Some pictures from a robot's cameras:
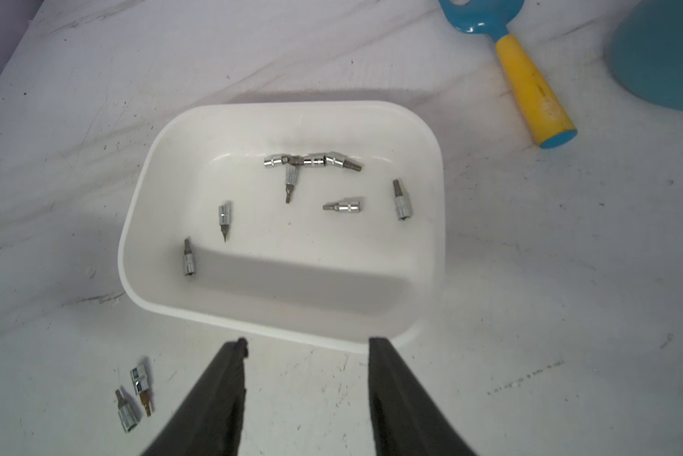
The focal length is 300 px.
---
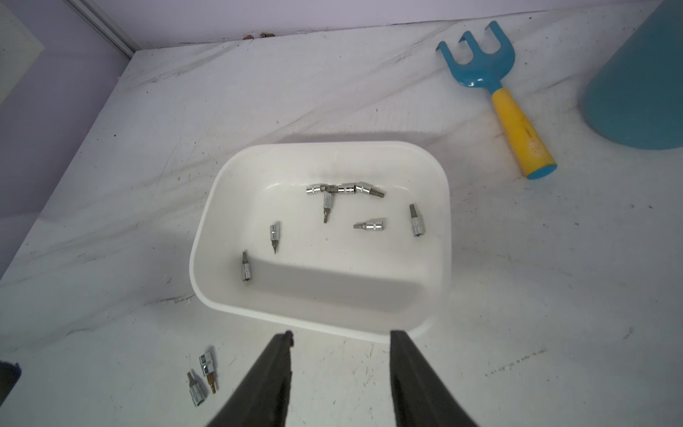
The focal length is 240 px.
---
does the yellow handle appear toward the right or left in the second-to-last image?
right

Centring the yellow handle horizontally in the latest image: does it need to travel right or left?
left

